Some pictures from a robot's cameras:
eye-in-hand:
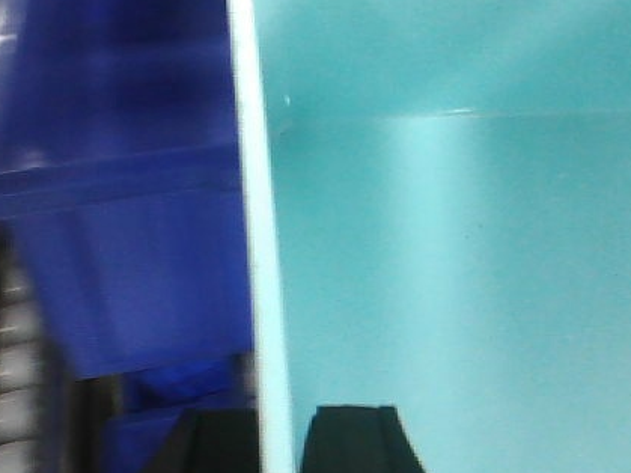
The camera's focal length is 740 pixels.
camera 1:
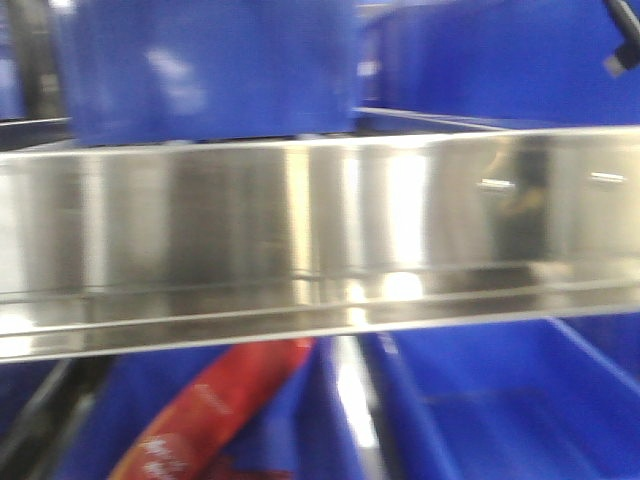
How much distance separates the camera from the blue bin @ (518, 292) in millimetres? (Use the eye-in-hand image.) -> 224 mm
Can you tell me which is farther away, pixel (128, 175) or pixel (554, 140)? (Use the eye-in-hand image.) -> pixel (128, 175)
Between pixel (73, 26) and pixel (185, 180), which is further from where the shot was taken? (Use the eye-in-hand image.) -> pixel (73, 26)
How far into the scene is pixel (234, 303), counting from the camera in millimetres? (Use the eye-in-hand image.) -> 424 mm
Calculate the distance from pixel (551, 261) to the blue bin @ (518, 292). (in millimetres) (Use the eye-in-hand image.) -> 15 mm
